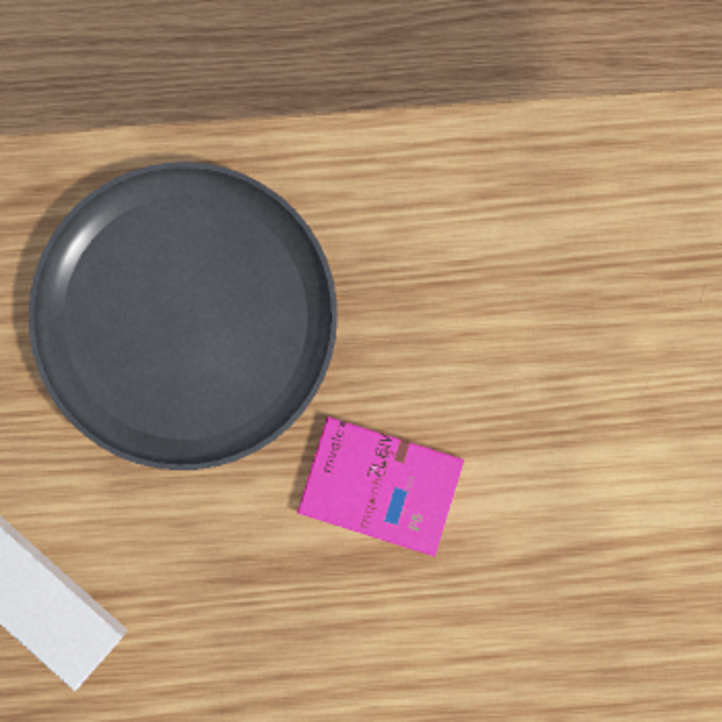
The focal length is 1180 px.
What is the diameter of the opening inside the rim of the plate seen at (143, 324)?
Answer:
13.7 cm.
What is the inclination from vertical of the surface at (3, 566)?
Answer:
90 degrees.
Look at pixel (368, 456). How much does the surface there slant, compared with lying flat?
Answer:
0 degrees.
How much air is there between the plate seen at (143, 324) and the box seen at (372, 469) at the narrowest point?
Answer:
1.1 cm.
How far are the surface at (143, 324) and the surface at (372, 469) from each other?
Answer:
12.7 cm.
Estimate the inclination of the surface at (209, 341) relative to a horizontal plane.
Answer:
0 degrees.
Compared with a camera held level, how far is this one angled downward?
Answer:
87 degrees.
